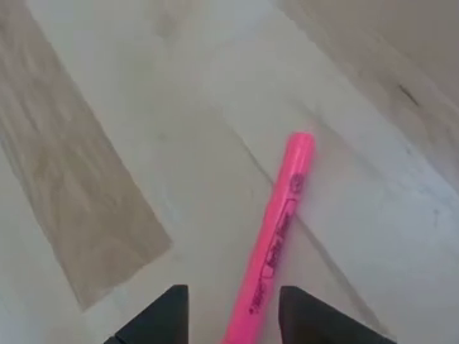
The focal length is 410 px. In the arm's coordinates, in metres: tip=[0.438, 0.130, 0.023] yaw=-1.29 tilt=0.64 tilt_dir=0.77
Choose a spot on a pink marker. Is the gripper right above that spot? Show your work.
Pink marker: pixel (266, 273)
Where the gripper would land: (258, 304)
Gap right in the image: about 0.003 m
Gap up in the image: about 0.010 m
Image right, in the arm's axes = (cos(yaw), sin(yaw)) = (cos(-1.29), sin(-1.29)) = (0.277, -0.961)
Image up, in the arm's axes = (-sin(yaw), cos(yaw)) = (0.961, 0.277)
Move = gap right * image right + gap up * image up = 0.003 * (0.277, -0.961) + 0.010 * (0.961, 0.277) = (0.010, 0.000) m
New position = tip + move = (0.438, 0.130) + (0.010, 0.000) = (0.448, 0.130) m
Length of the move = sqrt(0.010^2 + 0.000^2) = 0.010 m
Lined up (within 0.02 m)? 0.010 < 0.02, so yes
